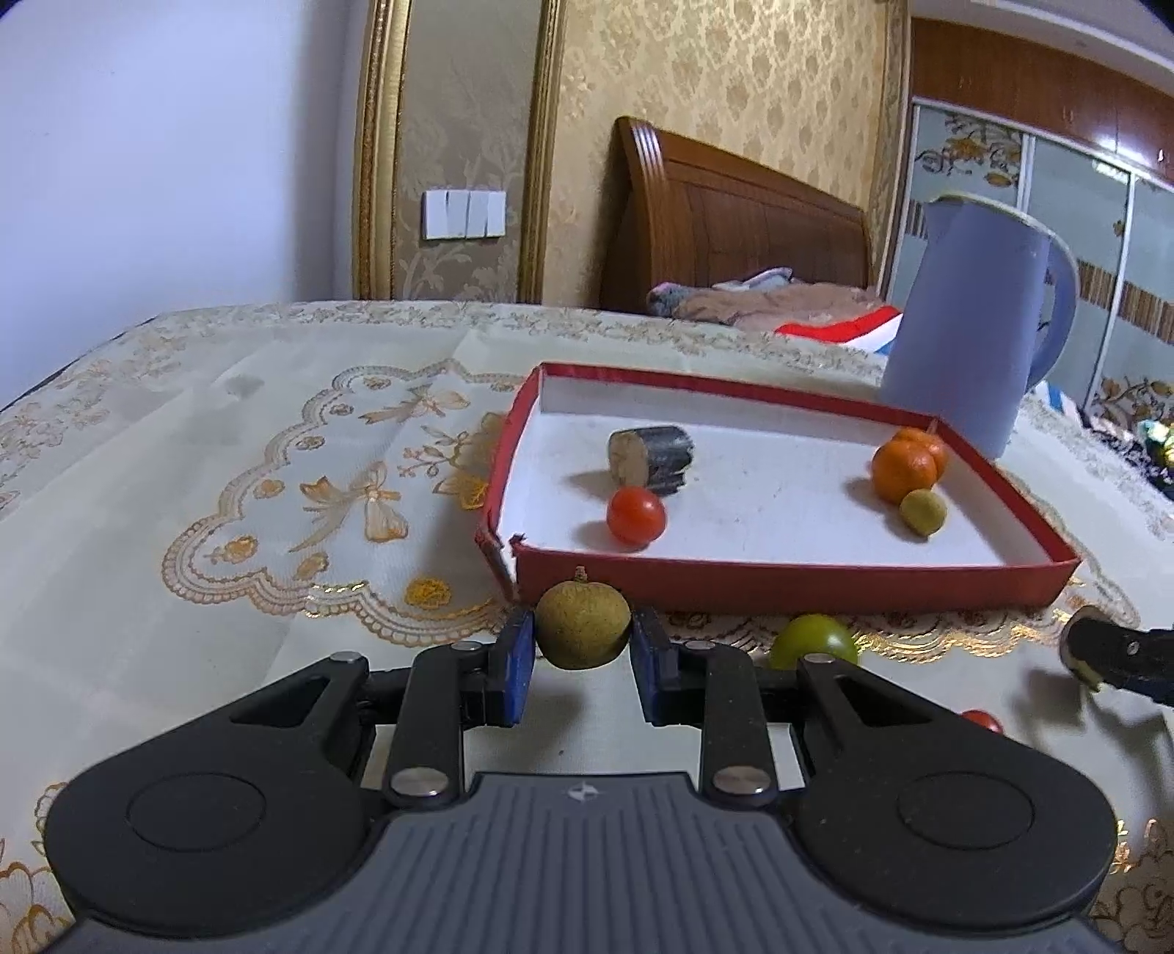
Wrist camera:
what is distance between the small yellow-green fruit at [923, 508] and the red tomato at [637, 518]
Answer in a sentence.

The small yellow-green fruit at [923, 508] and the red tomato at [637, 518] are 17.6 centimetres apart.

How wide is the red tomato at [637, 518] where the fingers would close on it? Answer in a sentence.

Edge to edge, the red tomato at [637, 518] spans 2.8 centimetres.

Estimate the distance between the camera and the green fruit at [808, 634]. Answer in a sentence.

Relative to the camera, the green fruit at [808, 634] sits at a depth of 17.5 centimetres.

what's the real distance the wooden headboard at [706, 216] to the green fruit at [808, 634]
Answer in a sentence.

The actual distance between the wooden headboard at [706, 216] and the green fruit at [808, 634] is close to 140.7 centimetres.

